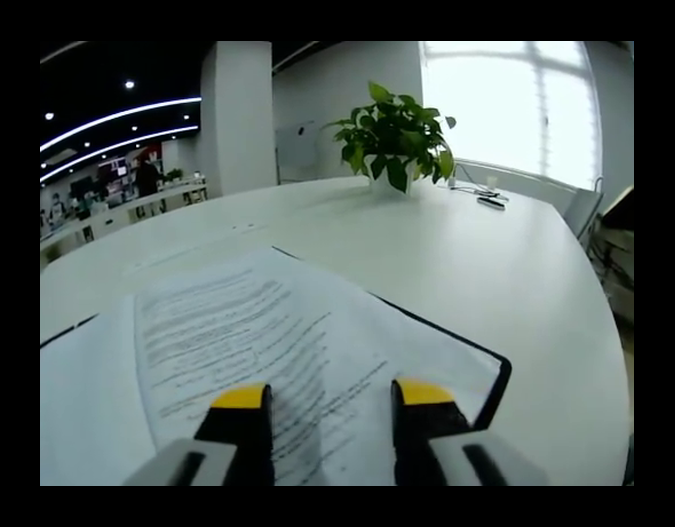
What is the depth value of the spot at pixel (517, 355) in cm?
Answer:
13.4 cm
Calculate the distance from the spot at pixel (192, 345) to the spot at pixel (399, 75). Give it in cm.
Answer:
278.7 cm
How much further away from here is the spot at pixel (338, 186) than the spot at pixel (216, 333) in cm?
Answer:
77.2 cm
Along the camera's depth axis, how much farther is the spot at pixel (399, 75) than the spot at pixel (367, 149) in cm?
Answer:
125.6 cm
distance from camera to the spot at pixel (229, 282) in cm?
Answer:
22.2 cm
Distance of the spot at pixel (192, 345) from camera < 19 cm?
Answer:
yes
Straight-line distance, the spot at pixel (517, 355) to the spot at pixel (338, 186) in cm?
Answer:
88.5 cm
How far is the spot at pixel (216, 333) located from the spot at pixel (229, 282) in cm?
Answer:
7.8 cm
